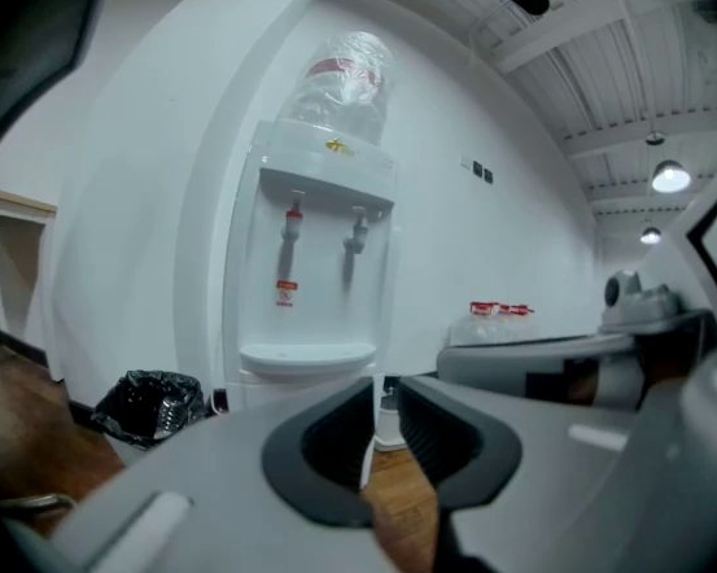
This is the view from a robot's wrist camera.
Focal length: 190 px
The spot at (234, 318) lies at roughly 0.265 metres from the camera.
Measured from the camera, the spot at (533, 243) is 1.303 metres away.
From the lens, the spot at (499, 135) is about 1.125 metres away.
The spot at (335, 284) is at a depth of 0.350 metres.
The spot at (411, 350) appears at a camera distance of 0.899 metres.
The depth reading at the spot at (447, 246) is 0.943 metres.
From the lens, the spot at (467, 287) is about 1.012 metres away.
